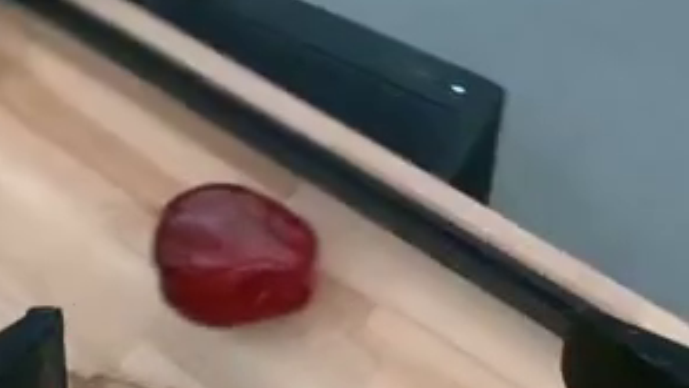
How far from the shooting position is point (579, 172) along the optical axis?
1.33 meters

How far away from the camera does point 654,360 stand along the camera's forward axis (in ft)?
0.30

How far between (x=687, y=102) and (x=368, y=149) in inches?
41.82

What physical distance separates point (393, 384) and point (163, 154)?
201 mm

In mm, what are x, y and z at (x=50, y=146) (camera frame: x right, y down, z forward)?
(-196, -31, 489)

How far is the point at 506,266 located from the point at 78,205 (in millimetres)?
263

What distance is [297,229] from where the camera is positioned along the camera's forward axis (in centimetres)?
40.2

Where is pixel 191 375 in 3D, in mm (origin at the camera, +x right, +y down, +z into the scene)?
(-90, 106, 439)

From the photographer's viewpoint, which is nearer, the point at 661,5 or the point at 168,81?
the point at 168,81

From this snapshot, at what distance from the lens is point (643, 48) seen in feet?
4.59

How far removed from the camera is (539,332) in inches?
16.82

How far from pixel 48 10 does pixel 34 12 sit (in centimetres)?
1.7

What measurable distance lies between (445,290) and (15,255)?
0.27 m

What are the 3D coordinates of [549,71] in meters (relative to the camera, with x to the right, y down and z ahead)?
(0.355, -0.215, 1.402)

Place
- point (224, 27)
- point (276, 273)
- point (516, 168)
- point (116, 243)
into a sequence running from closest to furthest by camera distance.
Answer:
point (276, 273) < point (116, 243) < point (224, 27) < point (516, 168)

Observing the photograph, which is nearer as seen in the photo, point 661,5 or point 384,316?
point 384,316

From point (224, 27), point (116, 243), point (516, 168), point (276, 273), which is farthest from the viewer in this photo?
point (516, 168)

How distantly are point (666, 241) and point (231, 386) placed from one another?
1.02 meters

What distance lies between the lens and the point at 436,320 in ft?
1.43

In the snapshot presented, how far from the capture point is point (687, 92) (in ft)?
4.48

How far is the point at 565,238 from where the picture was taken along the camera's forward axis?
1.29 metres

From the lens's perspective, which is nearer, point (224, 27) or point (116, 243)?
point (116, 243)

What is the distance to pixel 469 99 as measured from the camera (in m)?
0.85
